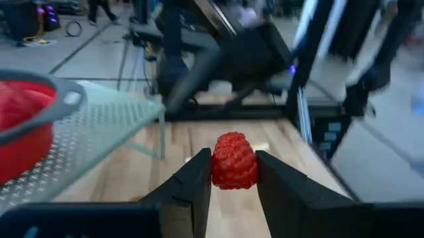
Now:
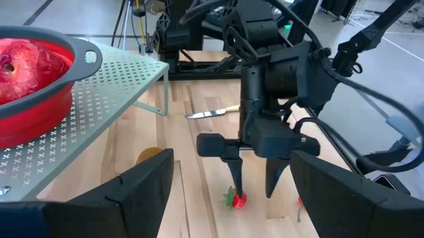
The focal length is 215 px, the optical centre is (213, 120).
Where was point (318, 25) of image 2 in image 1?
[327, 68]
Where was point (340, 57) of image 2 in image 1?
[351, 98]
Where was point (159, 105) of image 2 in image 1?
[157, 148]
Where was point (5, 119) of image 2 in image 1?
out of view
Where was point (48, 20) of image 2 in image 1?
[73, 66]
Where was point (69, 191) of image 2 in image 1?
out of view
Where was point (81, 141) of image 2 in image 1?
[49, 190]
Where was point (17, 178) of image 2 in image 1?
out of view
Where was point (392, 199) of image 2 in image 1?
on the gripper
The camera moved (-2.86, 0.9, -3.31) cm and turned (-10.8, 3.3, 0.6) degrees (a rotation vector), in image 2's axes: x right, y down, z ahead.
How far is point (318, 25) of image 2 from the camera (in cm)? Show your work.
Match in image 1: (327, 68)
Lens distortion: small
With the camera's turn undone = (327, 68) rotated by (10.8, -3.3, -0.6) degrees = (318, 24)
Parallax in y = 24 - 25 = -1 px, too small to triangulate
Depth by eye: about 353.4 cm
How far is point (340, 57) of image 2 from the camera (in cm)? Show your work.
Match in image 1: (351, 98)
Lens distortion: small
With the camera's turn undone = (351, 98) rotated by (10.8, -3.3, -0.6) degrees = (338, 56)
Parallax in x = 338 - 340 = -2 px, too small to triangulate
Depth by eye: about 72.8 cm
